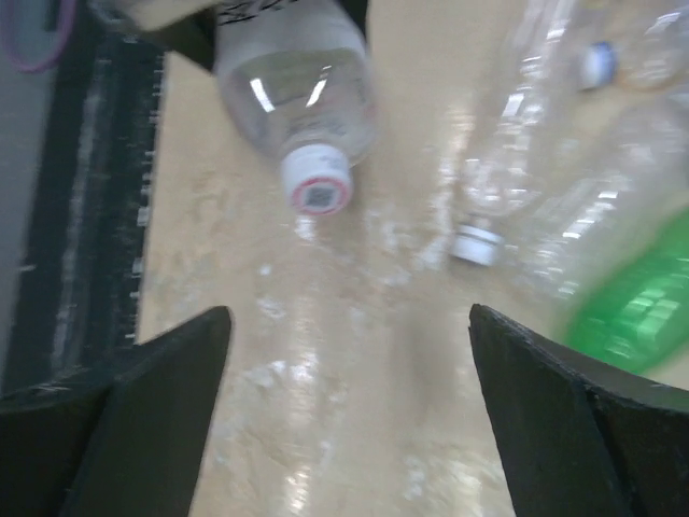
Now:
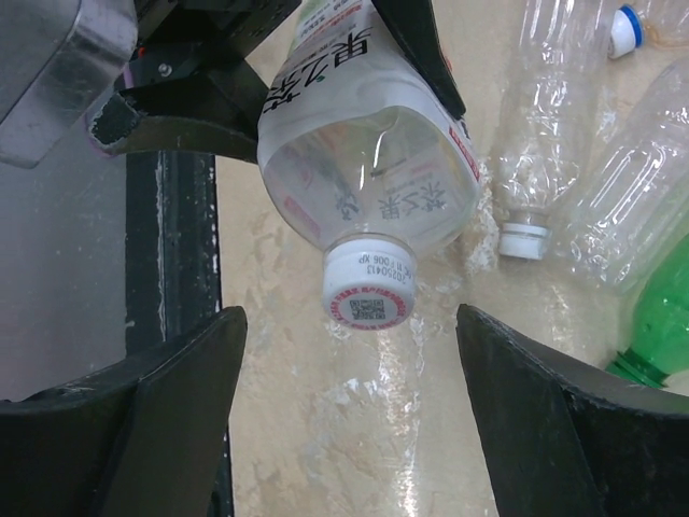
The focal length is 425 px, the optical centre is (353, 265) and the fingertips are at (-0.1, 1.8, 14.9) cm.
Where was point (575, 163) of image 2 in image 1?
[537, 177]
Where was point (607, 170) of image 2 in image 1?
[565, 191]
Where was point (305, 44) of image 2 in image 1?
out of view
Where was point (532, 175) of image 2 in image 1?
[495, 181]
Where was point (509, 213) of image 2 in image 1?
[467, 217]
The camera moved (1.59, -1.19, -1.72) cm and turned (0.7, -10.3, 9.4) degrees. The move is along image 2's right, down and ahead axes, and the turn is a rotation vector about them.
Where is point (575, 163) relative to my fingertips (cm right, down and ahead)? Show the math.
In image 1: (537, 177)
Lens distortion: small
Without the rotation = (537, 177) rotated by (-0.7, 10.3, -9.4) degrees = (616, 136)
Parallax in x = 616 - 575 = 41 px
Pixels from centre = 616 - 353 = 263 px
Depth = (focal length * move right - pixels from centre * move ahead) / parallax = (425 * 1.59 - 263 * (-1.72)) / 41 = (675.75 - (-452.36)) / 41 = 1128.11 / 41 = 27.5 cm
Right of the camera ≈ 14.5 cm
Down from the camera ≈ -6.7 cm
Offset = (right, down, depth) - fingertips = (14.5, -6.7, 27.5) - (-0.1, 1.8, 14.9) = (14.6, -8.5, 12.6) cm
Between the fingers? no
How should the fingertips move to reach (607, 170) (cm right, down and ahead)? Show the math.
In image 1: (565, 191)
Lens distortion: small
Without the rotation = (565, 191) rotated by (-0.7, 10.3, -9.4) degrees = (653, 144)
Parallax in x = 653 - 607 = 46 px
Pixels from centre = 653 - 353 = 300 px
Depth = (focal length * move right - pixels from centre * move ahead) / parallax = (425 * 1.59 - 300 * (-1.72)) / 46 = (675.75 - (-516)) / 46 = 1191.75 / 46 = 25.9 cm
Right of the camera ≈ 15.7 cm
Down from the camera ≈ -5.8 cm
Offset = (right, down, depth) - fingertips = (15.7, -5.8, 25.9) - (-0.1, 1.8, 14.9) = (15.8, -7.6, 11.0) cm
Between the fingers? no
